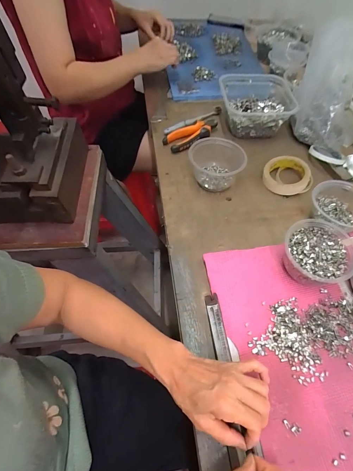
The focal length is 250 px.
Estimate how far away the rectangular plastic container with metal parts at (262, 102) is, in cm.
62.8
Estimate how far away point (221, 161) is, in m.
0.491
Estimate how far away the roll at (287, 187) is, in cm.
54.1
